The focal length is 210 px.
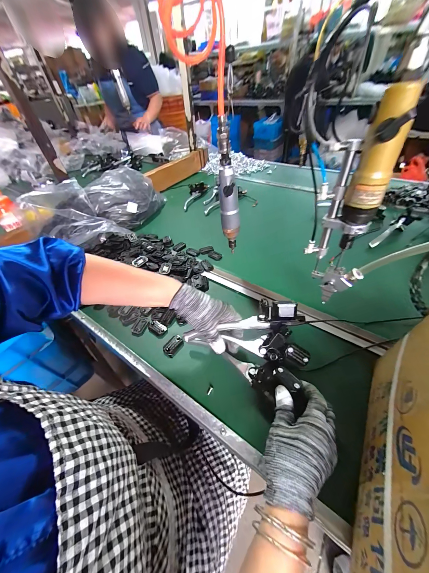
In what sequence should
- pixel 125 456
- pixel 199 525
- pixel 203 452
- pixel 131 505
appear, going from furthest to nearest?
pixel 203 452
pixel 199 525
pixel 125 456
pixel 131 505

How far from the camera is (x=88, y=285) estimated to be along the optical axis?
293 millimetres

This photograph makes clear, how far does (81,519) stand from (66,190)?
0.757 meters

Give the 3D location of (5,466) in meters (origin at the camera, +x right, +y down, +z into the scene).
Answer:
(-0.148, 0.127, 0.146)

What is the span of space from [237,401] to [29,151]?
174.7cm

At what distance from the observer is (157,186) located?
0.934 m

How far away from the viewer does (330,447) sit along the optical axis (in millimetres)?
239

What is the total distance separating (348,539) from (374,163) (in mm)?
422

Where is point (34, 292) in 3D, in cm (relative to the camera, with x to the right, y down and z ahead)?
(-22.9, 0.7, 26.3)

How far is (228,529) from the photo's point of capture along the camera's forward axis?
348mm

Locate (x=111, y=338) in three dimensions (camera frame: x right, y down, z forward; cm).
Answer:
(-21.6, 10.9, 43.3)

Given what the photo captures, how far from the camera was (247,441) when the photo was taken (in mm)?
298

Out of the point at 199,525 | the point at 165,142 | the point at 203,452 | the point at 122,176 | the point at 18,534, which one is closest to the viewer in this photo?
the point at 18,534

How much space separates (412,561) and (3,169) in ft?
6.382

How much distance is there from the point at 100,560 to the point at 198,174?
3.966 ft

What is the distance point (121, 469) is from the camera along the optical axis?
208 millimetres

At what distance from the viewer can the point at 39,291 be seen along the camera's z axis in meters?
0.267

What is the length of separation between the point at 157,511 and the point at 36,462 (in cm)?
20.1

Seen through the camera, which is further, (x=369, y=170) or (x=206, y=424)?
(x=206, y=424)

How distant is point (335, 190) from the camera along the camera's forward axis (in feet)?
0.922

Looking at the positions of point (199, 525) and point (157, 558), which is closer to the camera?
point (157, 558)

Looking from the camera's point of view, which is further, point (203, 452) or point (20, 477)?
point (203, 452)

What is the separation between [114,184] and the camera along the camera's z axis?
28.12 inches
